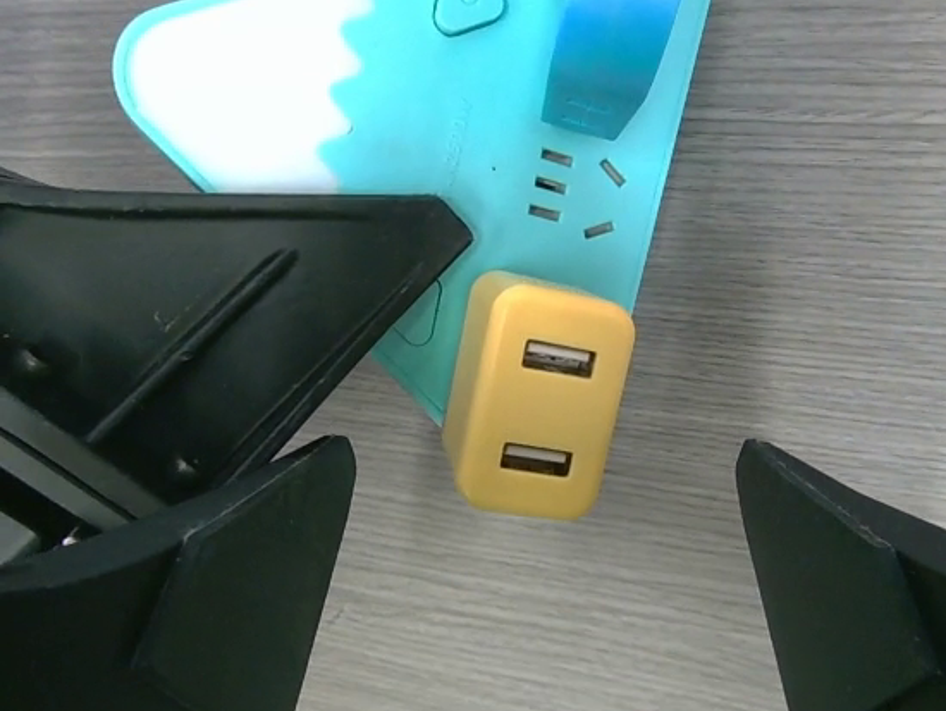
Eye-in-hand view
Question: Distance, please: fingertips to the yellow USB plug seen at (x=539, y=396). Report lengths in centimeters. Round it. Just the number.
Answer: 4

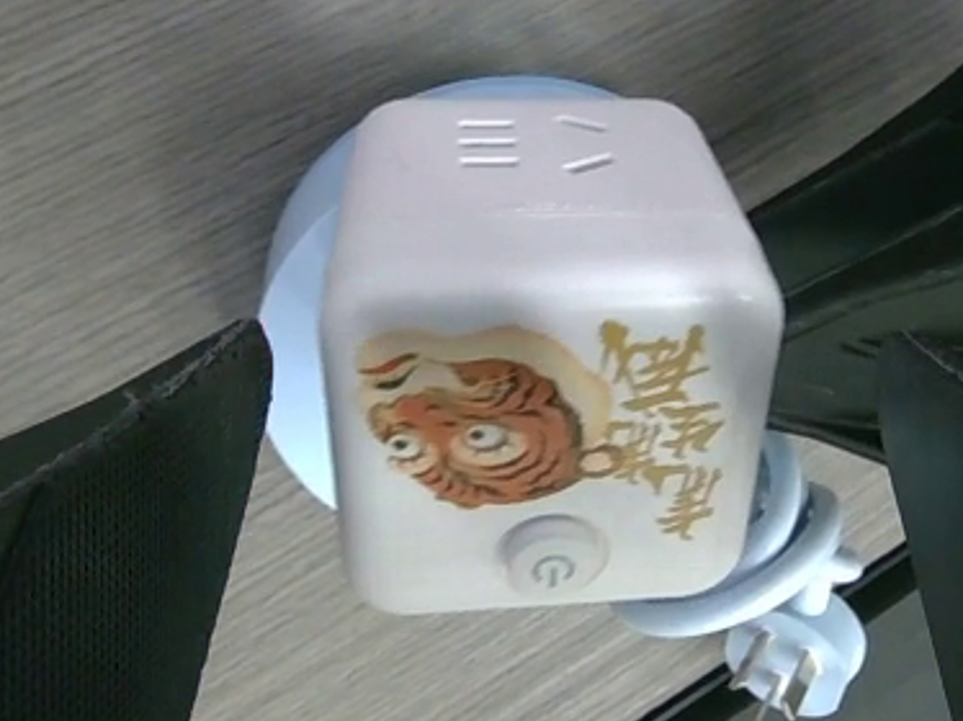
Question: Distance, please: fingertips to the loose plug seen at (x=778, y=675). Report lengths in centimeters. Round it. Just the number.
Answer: 14

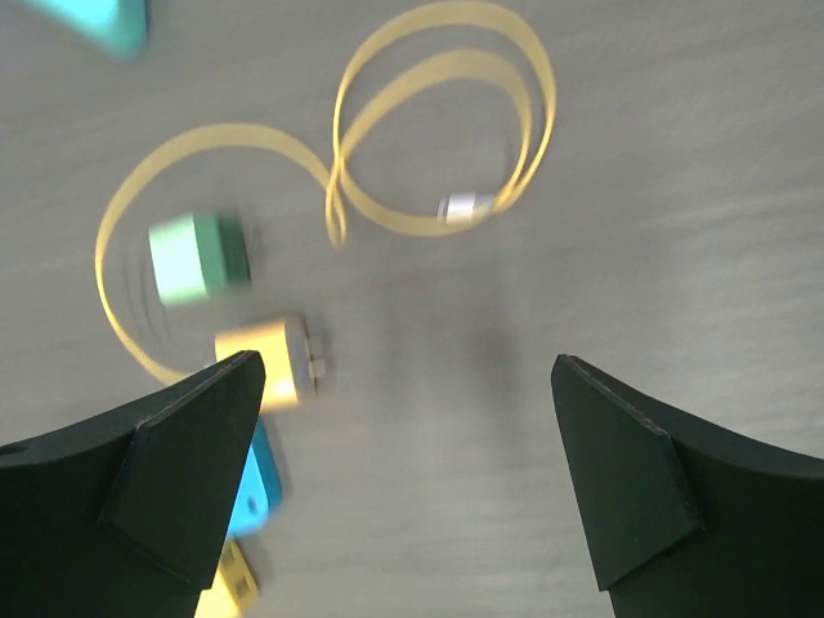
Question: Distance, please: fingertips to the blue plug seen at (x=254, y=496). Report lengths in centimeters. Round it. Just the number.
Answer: 18

